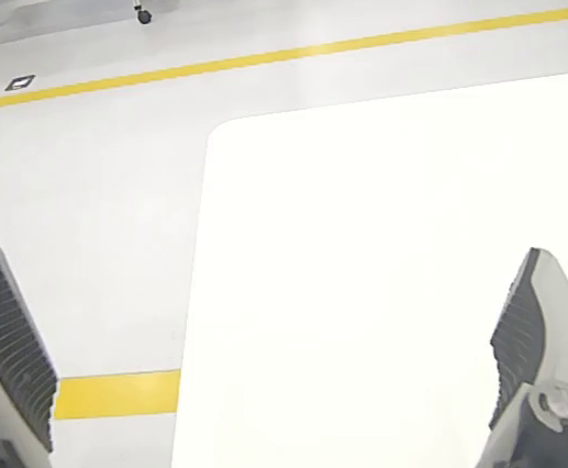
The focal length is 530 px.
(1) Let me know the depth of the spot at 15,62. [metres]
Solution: I'd estimate 2.478 m.
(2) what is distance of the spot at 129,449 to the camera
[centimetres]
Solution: Depth: 104.9 cm.
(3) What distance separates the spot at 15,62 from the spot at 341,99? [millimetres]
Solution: They're about 1685 mm apart.
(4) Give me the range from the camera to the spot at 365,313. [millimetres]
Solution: That's 337 mm.
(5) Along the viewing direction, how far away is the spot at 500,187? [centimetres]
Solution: Looks like 39.4 cm.
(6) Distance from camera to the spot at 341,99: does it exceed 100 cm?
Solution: Yes.
